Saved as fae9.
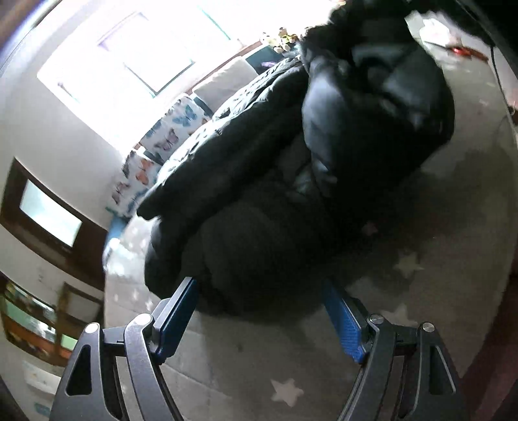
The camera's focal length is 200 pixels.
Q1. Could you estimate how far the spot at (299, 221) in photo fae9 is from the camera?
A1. 10 cm

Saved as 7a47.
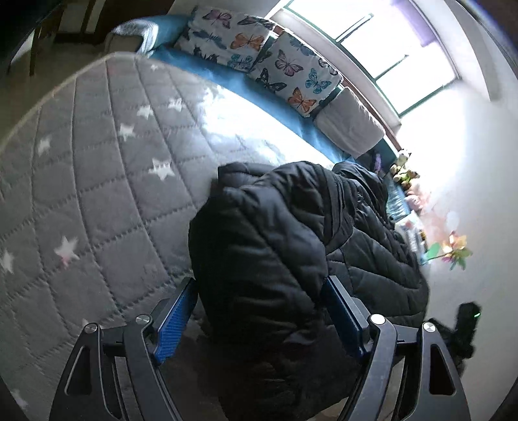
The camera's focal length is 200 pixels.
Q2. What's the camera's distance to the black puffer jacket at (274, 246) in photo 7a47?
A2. 12 cm

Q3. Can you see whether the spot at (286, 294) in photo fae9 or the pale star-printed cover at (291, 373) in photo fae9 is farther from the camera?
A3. The spot at (286, 294) in photo fae9

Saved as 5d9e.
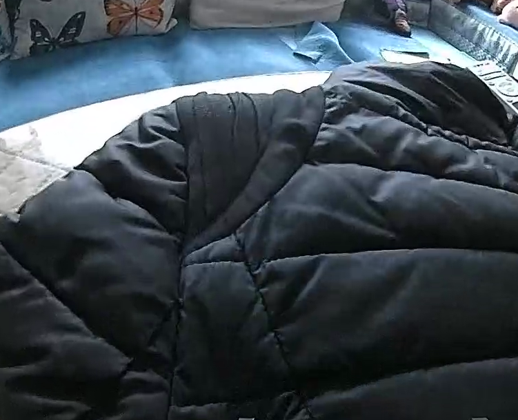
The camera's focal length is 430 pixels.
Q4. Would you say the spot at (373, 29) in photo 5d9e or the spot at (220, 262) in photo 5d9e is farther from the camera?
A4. The spot at (373, 29) in photo 5d9e

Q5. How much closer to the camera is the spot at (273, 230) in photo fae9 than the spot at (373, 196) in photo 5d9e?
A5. 6 cm

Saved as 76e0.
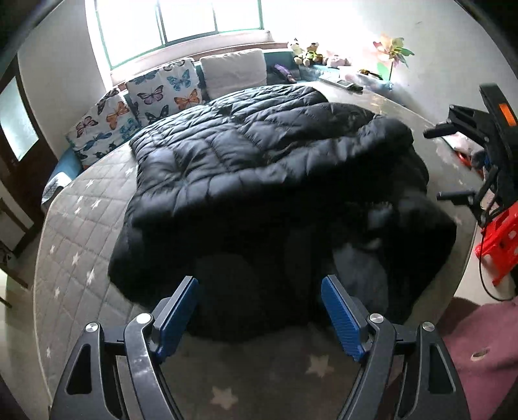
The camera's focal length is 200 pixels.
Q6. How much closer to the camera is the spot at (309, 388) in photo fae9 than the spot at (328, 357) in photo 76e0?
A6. 5 cm

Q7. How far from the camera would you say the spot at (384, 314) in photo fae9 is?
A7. 9 cm

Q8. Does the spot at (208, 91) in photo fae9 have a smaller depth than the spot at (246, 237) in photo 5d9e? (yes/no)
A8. No

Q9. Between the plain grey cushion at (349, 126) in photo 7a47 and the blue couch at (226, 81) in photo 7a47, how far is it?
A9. 116 cm

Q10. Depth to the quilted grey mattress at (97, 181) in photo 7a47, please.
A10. 15 cm

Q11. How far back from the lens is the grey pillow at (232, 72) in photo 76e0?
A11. 150 cm

